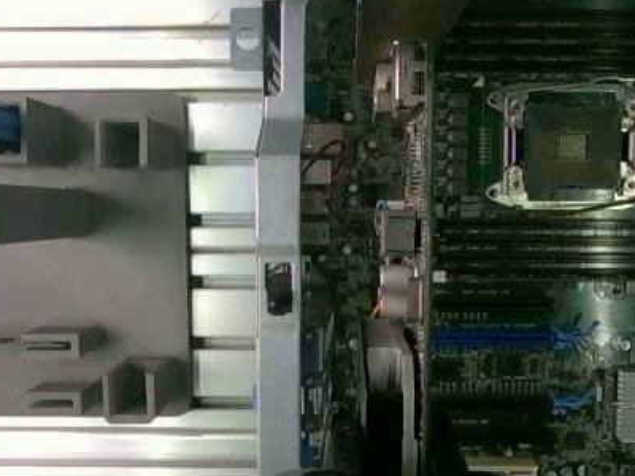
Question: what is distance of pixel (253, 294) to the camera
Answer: Its depth is about 0.408 m.

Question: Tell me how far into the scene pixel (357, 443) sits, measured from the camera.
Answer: 0.130 m from the camera.

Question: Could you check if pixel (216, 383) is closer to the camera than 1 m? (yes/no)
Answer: Yes.

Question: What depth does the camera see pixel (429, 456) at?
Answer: It's 0.129 m away.

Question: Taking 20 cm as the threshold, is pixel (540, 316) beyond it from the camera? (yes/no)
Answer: Yes.

